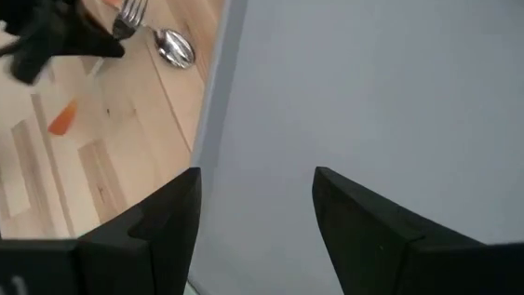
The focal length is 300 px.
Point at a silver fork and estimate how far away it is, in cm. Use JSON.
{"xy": [130, 6], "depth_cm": 37.1}
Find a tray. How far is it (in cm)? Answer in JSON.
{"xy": [375, 71], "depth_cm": 28.8}
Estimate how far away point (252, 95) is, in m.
0.32
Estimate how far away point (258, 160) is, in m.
0.30
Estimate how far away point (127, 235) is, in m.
0.06
